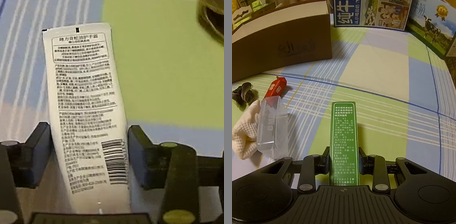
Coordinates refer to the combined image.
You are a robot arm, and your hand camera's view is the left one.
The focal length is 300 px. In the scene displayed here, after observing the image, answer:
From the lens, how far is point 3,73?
0.180 metres

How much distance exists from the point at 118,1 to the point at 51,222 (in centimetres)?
17.2

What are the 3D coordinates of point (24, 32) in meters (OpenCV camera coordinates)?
(-0.057, -0.051, 0.189)

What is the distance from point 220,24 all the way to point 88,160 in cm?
12.2

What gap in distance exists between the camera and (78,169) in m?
0.145

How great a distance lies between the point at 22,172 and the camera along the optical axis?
0.337ft

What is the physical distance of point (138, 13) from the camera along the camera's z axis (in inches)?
7.88

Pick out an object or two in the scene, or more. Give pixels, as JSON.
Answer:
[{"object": "white tube", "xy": [84, 83]}]

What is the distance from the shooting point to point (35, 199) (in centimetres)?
15.8

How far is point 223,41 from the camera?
201mm

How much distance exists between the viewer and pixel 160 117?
0.181m

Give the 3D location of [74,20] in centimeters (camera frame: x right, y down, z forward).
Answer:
(-2.5, -6.0, 19.4)

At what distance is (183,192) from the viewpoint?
0.257 feet

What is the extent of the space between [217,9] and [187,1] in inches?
1.45

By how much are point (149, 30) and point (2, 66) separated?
9.9cm
